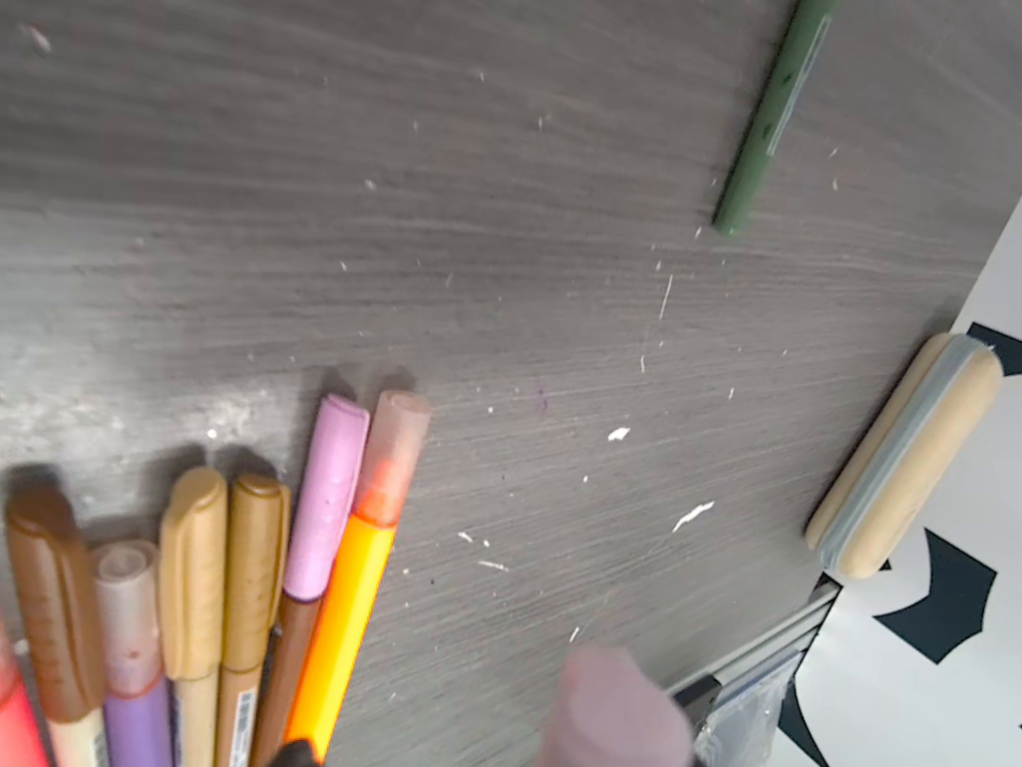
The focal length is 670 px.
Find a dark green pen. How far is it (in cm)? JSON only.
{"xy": [816, 9], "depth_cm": 22.1}
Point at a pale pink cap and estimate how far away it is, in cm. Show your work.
Pixel: (125, 562)
Opposite edges: (125, 542), (130, 696)
Apparent span = √((130 − 125)² + (696 − 542)²) = 154 px
True span ≈ 3.8 cm
Depth = focal length × true span ÷ apparent span = 670 × 3.8 ÷ 154 = 16.5 cm
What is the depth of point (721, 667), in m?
0.527
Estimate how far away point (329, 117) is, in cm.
14.8
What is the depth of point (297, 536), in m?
0.187
